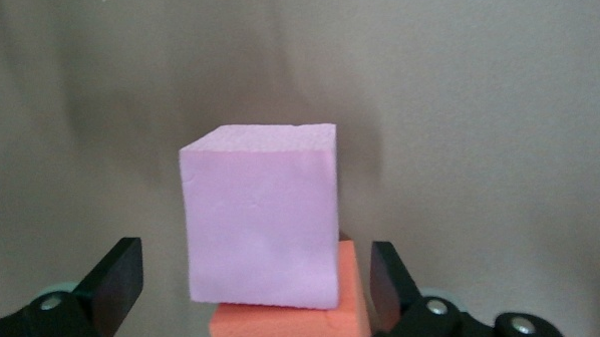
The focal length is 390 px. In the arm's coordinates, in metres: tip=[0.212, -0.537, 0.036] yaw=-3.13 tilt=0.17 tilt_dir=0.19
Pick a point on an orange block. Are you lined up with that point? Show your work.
Orange block: pixel (240, 327)
Where the gripper would land: (257, 260)
Offset right in the image ≈ -0.003 m
Offset up in the image ≈ -0.019 m
Image right, in the arm's axes = (cos(yaw), sin(yaw)) = (cos(-3.13), sin(-3.13)) = (-1.000, -0.012)
Image up, in the arm's axes = (-sin(yaw), cos(yaw)) = (0.012, -1.000)
Move = offset right * image right + offset up * image up = -0.003 * (-1.000, -0.012) + (-0.019) * (0.012, -1.000) = (0.003, 0.019) m
Goal = tip + move = (0.212, -0.537) + (0.003, 0.019) = (0.215, -0.518) m
Distance to move = sqrt(0.003^2 + 0.019^2) = 0.019 m
Lined up (within 0.02 m)? 0.019 < 0.02, so yes
